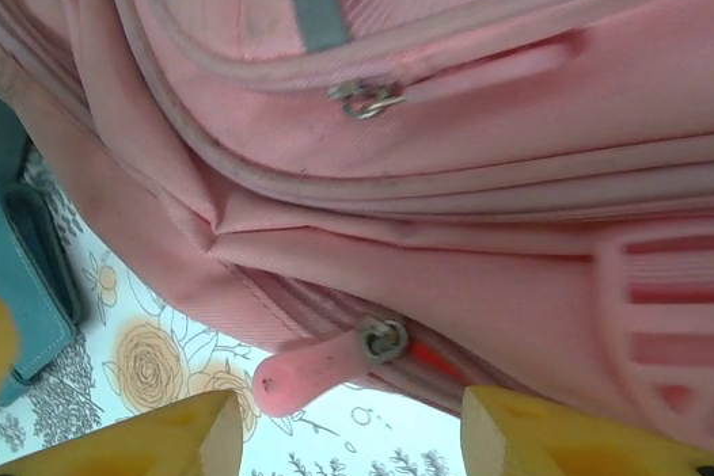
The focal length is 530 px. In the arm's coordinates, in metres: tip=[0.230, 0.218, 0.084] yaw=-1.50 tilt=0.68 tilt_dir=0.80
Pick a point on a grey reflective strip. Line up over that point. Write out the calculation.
Grey reflective strip: pixel (323, 31)
Where the gripper would land: (408, 375)
Offset right in the image ≈ -0.008 m
Offset up in the image ≈ 0.072 m
Image right, in the arm's axes = (cos(yaw), sin(yaw)) = (cos(-1.50), sin(-1.50)) = (0.071, -0.997)
Image up, in the arm's axes = (-sin(yaw), cos(yaw)) = (0.997, 0.071)
Move = offset right × image right + offset up × image up = -0.008 × (0.071, -0.997) + 0.072 × (0.997, 0.071) = (0.071, 0.013) m
Goal = tip + move = (0.230, 0.218) + (0.071, 0.013) = (0.301, 0.231) m
Length of the move = √(0.071² + 0.013²) = 0.072 m
Lined up before the move (within 0.02 m)? 0.072 ≥ 0.02, so no
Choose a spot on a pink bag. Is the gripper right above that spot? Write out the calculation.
Pink bag: pixel (545, 185)
Where the gripper would land: (408, 375)
Offset right in the image ≈ 0.030 m
Offset up in the image ≈ 0.041 m
Image right, in the arm's axes = (cos(yaw), sin(yaw)) = (cos(-1.50), sin(-1.50)) = (0.071, -0.997)
Image up, in the arm's axes = (-sin(yaw), cos(yaw)) = (0.997, 0.071)
Move = offset right × image right + offset up × image up = 0.030 × (0.071, -0.997) + 0.041 × (0.997, 0.071) = (0.043, -0.027) m
Goal = tip + move = (0.230, 0.218) + (0.043, -0.027) = (0.273, 0.191) m
Length of the move = √(0.043² + (-0.027)²) = 0.051 m
Lined up (within 0.02 m)? 0.051 ≥ 0.02, so no
